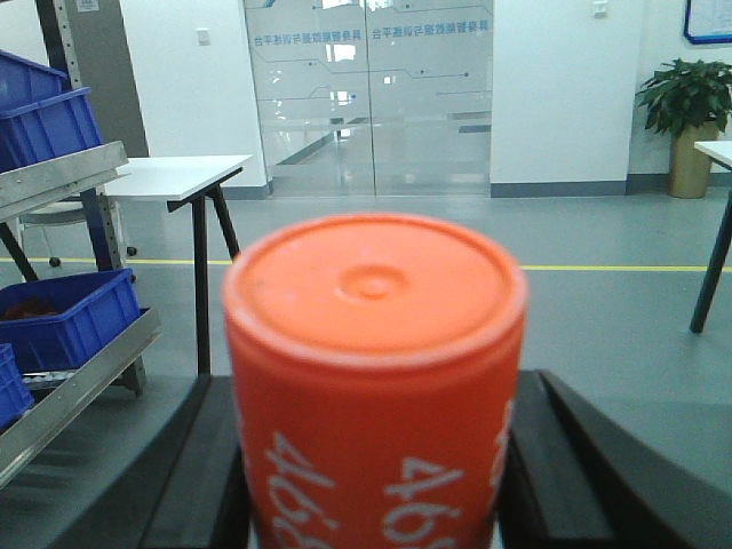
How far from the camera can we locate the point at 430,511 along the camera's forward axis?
0.077 m

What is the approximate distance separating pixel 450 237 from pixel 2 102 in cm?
157.6

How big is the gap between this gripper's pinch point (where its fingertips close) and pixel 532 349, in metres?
2.198

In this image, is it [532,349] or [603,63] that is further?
[603,63]

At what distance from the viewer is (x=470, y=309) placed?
76mm

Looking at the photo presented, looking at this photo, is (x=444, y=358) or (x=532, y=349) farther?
(x=532, y=349)

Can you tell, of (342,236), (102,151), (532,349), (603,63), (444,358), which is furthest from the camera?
(603,63)

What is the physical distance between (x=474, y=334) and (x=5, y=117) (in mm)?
1527

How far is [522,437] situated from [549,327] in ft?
7.842

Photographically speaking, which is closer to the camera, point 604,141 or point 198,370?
point 198,370

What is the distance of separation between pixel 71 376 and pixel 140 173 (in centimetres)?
99.4

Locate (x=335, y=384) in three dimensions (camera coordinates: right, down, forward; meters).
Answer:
(-0.004, 0.016, 0.068)

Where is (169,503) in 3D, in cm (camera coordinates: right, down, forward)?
(-2.6, 3.2, 7.4)

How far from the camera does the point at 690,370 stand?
2.011 meters

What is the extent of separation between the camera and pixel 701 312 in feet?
7.354

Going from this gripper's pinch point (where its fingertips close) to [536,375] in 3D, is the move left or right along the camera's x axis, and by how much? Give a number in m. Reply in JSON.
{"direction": "right", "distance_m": 0.034}

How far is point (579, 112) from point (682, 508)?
447.5cm

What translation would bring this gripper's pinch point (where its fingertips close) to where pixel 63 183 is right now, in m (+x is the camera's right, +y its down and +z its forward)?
(-0.795, -0.219, 1.373)

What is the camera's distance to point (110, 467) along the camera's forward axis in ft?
5.568

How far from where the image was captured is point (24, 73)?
141.1cm

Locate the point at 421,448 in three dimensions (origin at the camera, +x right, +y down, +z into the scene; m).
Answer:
(0.007, 0.025, 0.072)

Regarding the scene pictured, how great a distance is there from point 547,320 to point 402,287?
2475 millimetres

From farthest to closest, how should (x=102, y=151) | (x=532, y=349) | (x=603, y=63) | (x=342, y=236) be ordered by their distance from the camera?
1. (x=603, y=63)
2. (x=532, y=349)
3. (x=102, y=151)
4. (x=342, y=236)

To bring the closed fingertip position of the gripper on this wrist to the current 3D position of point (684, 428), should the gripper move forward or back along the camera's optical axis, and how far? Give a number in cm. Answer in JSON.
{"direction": "forward", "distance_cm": 159.2}

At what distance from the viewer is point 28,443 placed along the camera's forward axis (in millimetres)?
1337

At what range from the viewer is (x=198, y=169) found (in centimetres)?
227.0

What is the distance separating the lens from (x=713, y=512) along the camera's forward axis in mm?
75
